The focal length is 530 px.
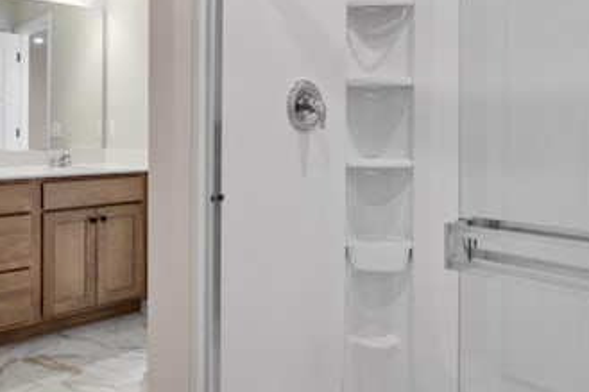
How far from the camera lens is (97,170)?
2950 mm

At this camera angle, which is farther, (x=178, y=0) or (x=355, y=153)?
(x=355, y=153)

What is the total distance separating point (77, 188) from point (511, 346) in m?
2.28

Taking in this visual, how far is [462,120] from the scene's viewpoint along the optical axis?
123 cm

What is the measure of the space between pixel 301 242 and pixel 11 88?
227cm

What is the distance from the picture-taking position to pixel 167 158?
1.46 m

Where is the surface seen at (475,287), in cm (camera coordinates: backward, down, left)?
(-130, 19, -38)

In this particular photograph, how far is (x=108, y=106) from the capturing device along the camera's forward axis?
11.7ft

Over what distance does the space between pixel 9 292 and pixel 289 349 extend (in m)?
1.58

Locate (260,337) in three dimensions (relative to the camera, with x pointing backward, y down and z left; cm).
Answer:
(-176, 44, 12)

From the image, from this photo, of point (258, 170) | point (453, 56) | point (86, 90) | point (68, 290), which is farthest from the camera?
point (86, 90)

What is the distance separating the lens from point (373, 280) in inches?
87.4

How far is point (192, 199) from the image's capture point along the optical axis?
147 cm

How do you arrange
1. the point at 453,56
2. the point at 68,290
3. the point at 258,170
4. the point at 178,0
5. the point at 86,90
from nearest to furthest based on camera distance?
the point at 178,0 < the point at 258,170 < the point at 453,56 < the point at 68,290 < the point at 86,90

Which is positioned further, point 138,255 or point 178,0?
point 138,255

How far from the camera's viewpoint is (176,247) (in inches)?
58.2

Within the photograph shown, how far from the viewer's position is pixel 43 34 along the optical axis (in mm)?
3167

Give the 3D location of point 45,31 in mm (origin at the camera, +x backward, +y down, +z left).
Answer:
(-3174, -1077, 1627)

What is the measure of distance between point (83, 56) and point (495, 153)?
3001 mm

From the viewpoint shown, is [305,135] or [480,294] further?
[305,135]

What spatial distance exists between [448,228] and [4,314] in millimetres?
2270

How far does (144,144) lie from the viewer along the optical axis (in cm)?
335

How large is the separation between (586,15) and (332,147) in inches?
39.3
